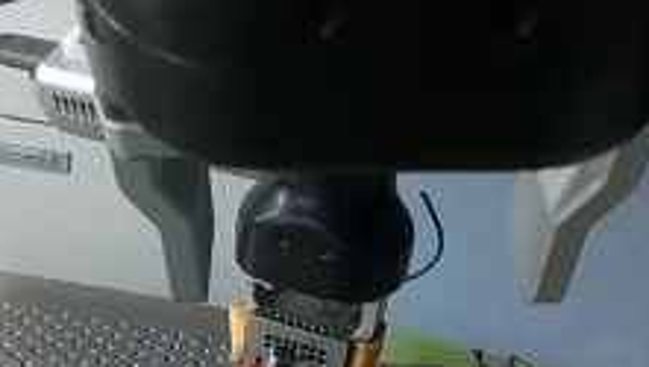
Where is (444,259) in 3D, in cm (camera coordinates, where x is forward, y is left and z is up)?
(85.0, -11.5, -7.3)

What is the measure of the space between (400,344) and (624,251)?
1.123 ft

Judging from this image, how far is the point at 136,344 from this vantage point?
1.905 feet

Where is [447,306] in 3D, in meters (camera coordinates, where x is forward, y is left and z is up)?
(0.782, -0.108, -0.109)

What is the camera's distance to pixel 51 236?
1133mm

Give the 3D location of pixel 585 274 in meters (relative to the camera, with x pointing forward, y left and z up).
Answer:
(0.848, -0.247, -0.086)

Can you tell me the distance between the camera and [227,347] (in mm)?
604

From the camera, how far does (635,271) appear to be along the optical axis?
856 mm

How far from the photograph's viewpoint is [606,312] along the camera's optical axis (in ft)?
2.610

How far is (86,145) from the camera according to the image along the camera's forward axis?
111.2 centimetres

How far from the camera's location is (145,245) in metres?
1.143

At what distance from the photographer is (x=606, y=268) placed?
857 mm

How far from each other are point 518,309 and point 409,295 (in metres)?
0.096

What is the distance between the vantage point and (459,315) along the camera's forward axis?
0.772 m

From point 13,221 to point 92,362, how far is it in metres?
0.639
